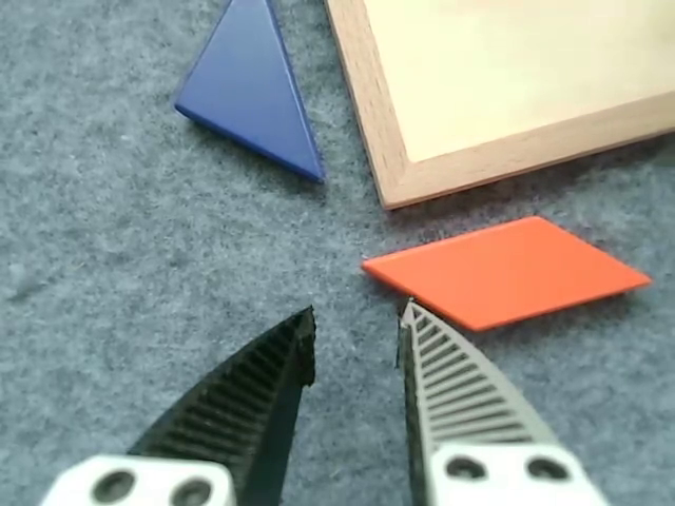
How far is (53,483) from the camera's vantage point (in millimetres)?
133

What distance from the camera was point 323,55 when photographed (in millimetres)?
140

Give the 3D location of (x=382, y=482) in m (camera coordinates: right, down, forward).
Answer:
(0.012, 0.062, 0.130)

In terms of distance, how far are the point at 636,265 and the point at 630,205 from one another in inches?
0.66

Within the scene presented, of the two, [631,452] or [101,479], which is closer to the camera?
[101,479]

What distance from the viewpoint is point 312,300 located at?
134 mm

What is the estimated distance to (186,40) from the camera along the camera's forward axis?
0.464 ft

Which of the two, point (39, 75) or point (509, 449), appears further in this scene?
point (39, 75)

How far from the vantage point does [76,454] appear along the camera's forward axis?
5.27 inches

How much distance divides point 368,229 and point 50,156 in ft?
0.31

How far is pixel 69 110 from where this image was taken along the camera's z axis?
14.1 cm

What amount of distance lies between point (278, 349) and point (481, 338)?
0.06 m

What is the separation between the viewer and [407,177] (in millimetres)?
127

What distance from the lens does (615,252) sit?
132 millimetres

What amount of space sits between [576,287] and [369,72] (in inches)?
3.09

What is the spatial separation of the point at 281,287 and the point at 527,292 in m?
0.07

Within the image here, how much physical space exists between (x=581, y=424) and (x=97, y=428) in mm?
133

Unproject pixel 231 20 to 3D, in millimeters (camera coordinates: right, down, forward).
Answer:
(-29, -64, 132)

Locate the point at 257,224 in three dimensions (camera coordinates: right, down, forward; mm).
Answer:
(-23, -8, 136)

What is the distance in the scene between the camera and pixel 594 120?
12.6 cm

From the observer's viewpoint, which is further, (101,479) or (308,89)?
(308,89)
